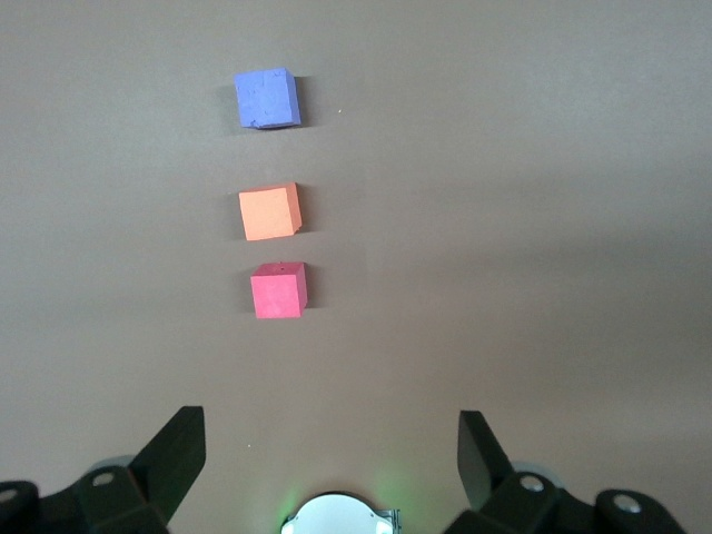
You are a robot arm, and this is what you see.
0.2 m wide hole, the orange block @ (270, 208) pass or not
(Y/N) Y
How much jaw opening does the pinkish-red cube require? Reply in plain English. Width-wise, the pinkish-red cube comes in at 0.068 m.
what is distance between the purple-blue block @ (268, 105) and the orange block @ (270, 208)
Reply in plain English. The 3D distance between the purple-blue block @ (268, 105) and the orange block @ (270, 208) comes to 0.119 m.
